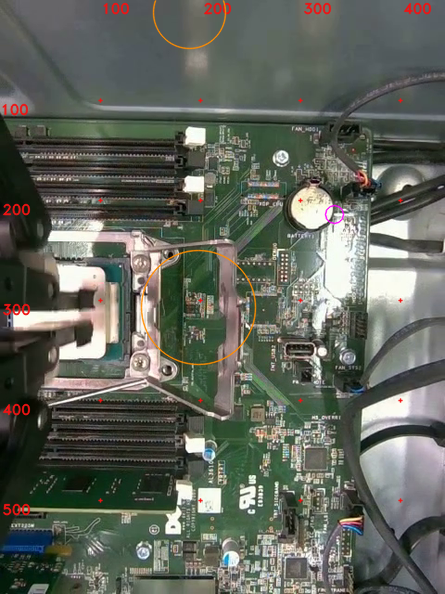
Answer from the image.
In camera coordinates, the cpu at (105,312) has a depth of 6.6 inches.
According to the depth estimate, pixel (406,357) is 7.7 inches from the camera.
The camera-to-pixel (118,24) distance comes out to 4.4 inches.
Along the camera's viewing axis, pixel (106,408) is 7.0 inches out.
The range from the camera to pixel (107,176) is 6.8 inches.
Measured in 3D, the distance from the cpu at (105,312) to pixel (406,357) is 6.2 inches.
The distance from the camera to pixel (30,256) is 3.7 inches.
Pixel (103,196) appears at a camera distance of 6.8 inches.
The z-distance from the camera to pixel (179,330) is 7.1 inches.
